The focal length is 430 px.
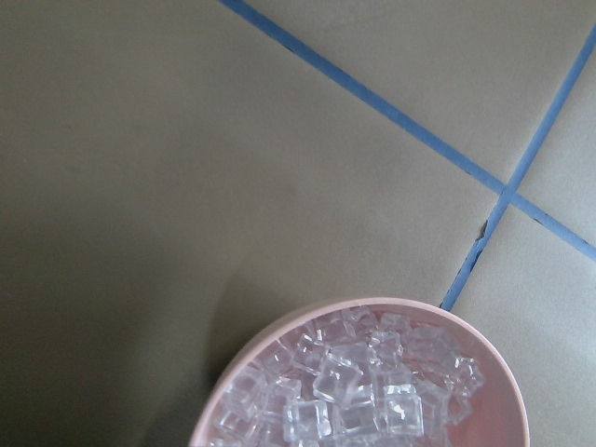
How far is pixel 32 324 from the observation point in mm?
286

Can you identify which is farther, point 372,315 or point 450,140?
point 450,140

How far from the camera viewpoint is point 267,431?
0.279m

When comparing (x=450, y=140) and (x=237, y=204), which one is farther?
(x=450, y=140)

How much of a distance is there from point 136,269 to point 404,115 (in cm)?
22.9

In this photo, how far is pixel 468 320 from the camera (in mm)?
358

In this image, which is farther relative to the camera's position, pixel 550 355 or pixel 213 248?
pixel 550 355

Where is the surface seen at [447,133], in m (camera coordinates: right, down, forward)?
(0.118, -0.070, 0.343)

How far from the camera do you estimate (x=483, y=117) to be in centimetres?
34.9

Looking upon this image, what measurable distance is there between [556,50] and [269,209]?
27.7 centimetres

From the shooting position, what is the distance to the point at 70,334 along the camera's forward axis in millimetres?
292

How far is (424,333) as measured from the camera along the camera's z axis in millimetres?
279

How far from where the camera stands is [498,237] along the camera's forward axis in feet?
1.177

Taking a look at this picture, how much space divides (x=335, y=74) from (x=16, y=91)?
8.49 inches

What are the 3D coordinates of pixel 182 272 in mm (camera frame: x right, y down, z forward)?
(-82, 36, 306)

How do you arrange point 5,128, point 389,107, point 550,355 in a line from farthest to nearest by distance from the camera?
1. point 550,355
2. point 389,107
3. point 5,128

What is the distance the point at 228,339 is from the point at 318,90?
19.5cm

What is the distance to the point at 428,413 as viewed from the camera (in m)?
0.275

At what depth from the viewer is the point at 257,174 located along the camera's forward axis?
12.32 inches

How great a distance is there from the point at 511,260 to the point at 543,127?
11.5cm

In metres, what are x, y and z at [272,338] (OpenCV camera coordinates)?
(-0.014, 0.059, 0.219)

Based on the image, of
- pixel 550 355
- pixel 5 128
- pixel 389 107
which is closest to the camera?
pixel 5 128
